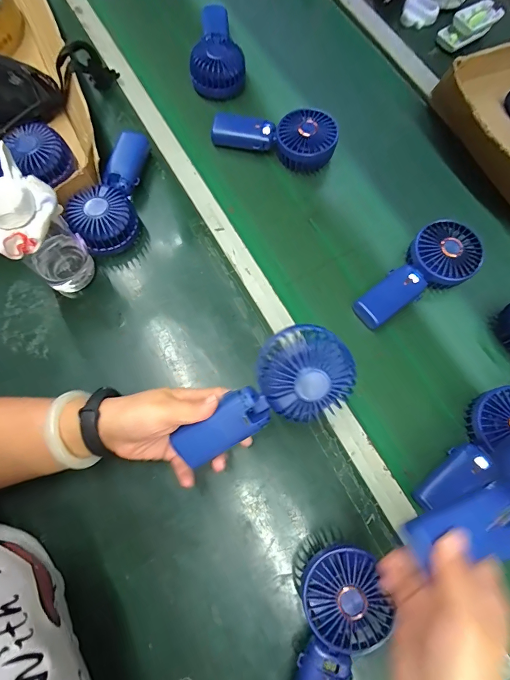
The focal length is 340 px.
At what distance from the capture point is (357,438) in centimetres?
40.8

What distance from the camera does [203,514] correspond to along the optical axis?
0.372 m

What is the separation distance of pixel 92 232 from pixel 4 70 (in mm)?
261

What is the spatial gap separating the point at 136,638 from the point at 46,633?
6.26 inches

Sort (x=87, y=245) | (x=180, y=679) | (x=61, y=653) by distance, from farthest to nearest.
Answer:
(x=87, y=245) → (x=180, y=679) → (x=61, y=653)

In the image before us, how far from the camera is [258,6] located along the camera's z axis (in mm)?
718

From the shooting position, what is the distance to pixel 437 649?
22.4cm

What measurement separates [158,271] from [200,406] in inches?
8.94

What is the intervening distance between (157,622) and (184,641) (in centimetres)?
3.3

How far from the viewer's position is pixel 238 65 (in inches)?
21.68

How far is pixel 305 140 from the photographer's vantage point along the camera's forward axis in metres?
0.501

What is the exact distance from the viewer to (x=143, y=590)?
0.346 metres

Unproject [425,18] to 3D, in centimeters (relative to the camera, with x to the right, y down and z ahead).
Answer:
(30.0, -56.6, 63.8)

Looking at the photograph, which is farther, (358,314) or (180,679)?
(358,314)

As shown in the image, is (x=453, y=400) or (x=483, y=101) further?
(x=483, y=101)

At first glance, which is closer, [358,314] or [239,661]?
[239,661]

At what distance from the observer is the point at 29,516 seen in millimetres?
356

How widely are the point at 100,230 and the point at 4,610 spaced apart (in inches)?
15.05

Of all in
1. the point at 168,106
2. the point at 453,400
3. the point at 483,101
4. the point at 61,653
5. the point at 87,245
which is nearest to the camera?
the point at 61,653

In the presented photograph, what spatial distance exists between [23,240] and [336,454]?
39.3cm

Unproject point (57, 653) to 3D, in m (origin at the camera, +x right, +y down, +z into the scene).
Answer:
(-0.131, 0.208, 0.214)

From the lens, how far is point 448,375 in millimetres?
508

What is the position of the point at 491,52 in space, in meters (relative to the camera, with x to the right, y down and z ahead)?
(0.353, -0.429, 0.543)
